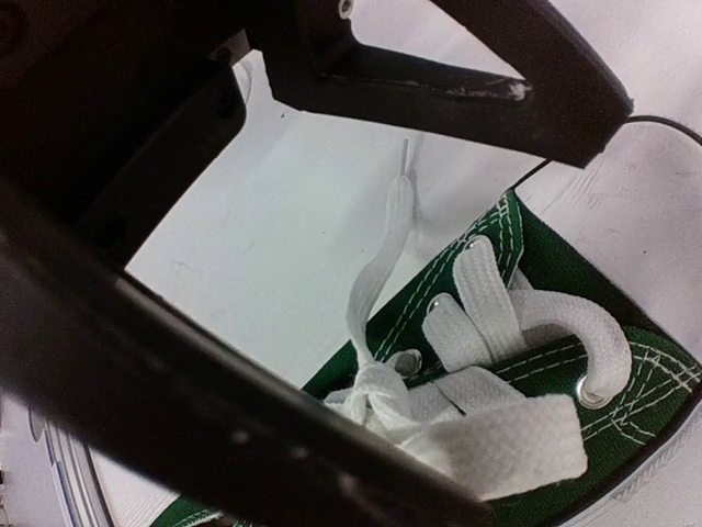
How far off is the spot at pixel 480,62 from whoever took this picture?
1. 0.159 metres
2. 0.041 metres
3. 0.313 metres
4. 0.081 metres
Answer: 1
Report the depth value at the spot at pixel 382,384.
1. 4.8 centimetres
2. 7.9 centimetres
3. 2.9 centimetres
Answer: 2
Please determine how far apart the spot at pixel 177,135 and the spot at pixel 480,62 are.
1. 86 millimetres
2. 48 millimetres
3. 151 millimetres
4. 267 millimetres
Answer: 3
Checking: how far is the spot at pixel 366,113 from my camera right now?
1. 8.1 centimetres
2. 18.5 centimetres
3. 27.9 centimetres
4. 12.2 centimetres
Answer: 1
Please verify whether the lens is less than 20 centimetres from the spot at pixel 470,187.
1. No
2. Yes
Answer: 2
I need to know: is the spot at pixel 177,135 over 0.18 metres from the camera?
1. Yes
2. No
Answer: 2
